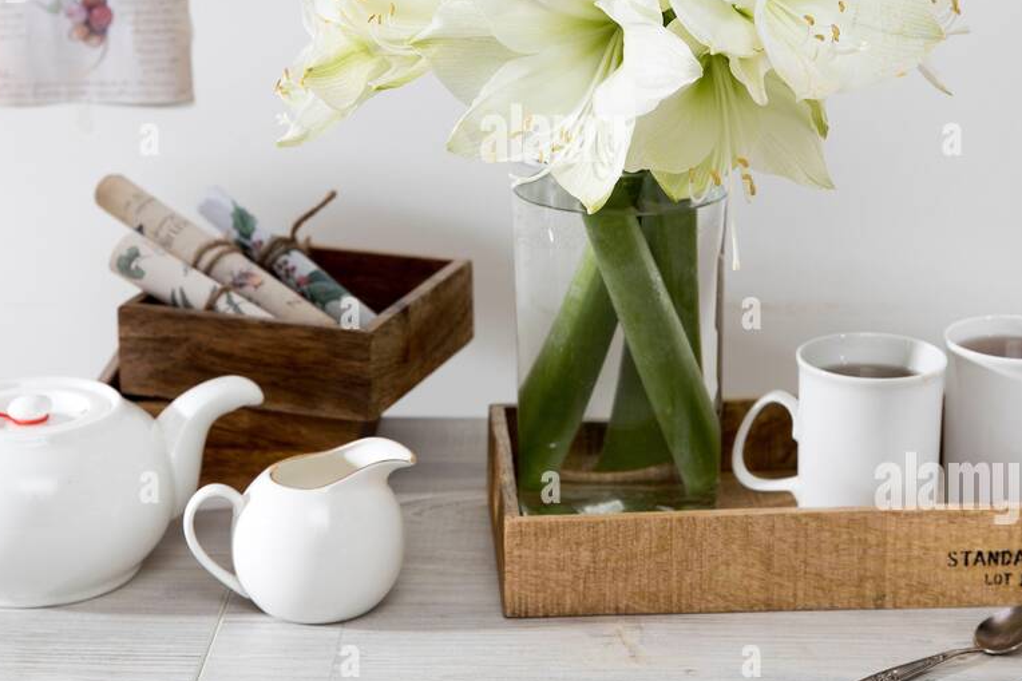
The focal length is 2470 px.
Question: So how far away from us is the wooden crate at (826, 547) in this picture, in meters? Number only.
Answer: 1.410

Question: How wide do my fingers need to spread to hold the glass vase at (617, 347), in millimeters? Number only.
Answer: 118

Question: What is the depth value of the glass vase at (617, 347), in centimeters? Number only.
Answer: 143.7

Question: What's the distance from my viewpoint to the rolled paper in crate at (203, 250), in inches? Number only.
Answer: 62.4

